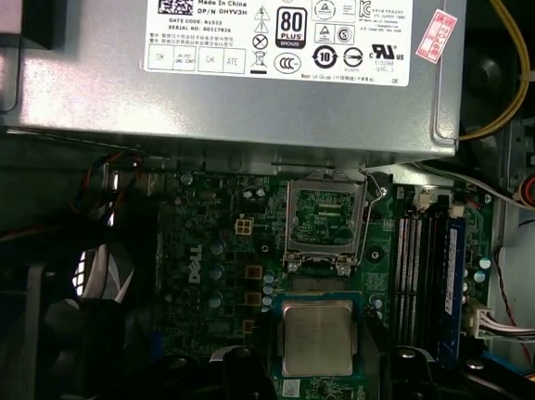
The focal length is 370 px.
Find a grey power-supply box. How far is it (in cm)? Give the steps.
Location: (281, 57)
Edges: (22, 60), (462, 60)
Size in pixels = 462 - 22 = 440 px
Real size: about 12.8 cm
Distance = focal length * real size / size in pixels = 370 * 12.8 / 440 = 10.8 cm
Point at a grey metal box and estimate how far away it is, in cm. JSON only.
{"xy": [87, 85], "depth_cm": 10.6}
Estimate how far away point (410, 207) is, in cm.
24.5
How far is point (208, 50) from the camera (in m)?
0.107
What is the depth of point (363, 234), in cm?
24.1
